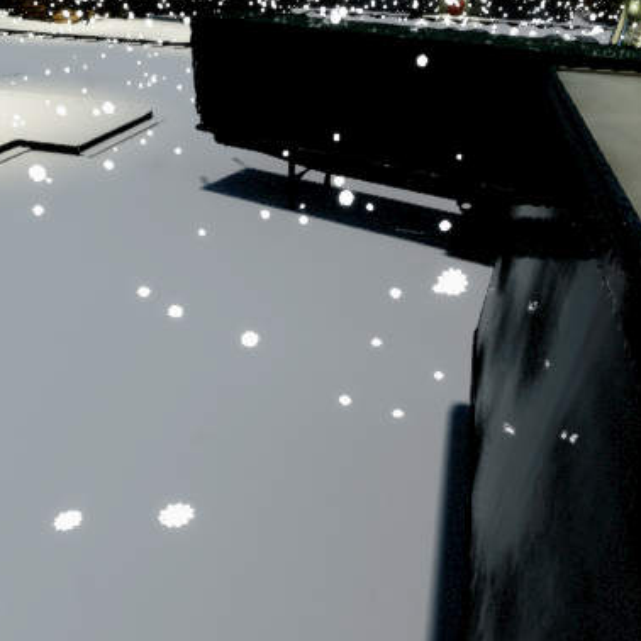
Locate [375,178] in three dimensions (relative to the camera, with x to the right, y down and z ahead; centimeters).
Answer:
(116, -297, 1248)

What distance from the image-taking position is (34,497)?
5.69 m

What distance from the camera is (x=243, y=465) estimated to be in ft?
20.7

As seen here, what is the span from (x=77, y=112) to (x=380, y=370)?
16.4 meters

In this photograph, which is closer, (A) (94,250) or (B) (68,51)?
(A) (94,250)

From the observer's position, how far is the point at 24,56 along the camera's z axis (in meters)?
29.9

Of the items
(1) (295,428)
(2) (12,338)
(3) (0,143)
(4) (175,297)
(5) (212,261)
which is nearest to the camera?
(1) (295,428)

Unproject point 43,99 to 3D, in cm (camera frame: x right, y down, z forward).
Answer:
(-1021, -791, 2083)

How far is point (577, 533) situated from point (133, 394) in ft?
21.1

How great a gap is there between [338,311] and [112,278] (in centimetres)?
423

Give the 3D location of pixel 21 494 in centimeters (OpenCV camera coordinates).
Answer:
(-336, 196, 572)

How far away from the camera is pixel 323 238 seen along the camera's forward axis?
1211 cm

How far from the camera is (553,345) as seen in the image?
9.63ft

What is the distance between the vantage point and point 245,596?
4.84 metres

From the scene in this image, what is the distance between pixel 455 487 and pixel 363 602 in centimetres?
192

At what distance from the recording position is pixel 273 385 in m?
7.66

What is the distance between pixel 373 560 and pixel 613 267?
13.4ft

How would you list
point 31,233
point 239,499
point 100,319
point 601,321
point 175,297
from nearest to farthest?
point 601,321 → point 239,499 → point 100,319 → point 175,297 → point 31,233

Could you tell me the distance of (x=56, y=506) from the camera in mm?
5615

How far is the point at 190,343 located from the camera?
843 centimetres

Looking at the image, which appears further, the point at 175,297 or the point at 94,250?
the point at 94,250

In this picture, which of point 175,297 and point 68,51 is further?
point 68,51

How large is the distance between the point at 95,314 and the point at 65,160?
882cm
